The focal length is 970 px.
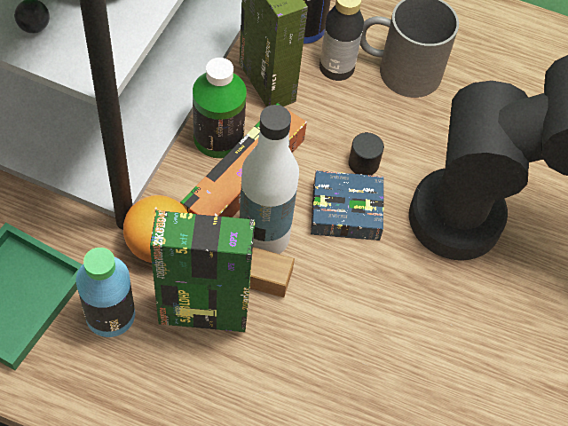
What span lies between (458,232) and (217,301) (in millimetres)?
296

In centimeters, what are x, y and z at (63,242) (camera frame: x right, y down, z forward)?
(-25.1, 3.4, 110.4)

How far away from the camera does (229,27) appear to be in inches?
49.96

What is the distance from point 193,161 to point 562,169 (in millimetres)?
444

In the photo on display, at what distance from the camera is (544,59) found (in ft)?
4.241

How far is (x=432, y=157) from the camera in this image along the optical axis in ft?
3.933

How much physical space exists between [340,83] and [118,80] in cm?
38.6

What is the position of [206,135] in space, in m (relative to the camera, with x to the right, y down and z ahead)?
(-0.092, -0.092, 1.141)

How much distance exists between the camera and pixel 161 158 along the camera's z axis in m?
1.162

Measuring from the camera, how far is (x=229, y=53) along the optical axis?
4.140ft

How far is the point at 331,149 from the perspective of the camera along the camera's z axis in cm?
119.5

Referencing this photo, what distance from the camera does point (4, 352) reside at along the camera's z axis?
101.4cm

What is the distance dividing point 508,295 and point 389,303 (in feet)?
0.459

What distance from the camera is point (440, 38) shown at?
4.068 feet

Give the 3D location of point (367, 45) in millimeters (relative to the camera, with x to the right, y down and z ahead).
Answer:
(108, -215, 1238)

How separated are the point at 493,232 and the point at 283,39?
328 millimetres

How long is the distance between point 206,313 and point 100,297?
0.386 feet

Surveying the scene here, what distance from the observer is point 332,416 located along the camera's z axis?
3.345 feet
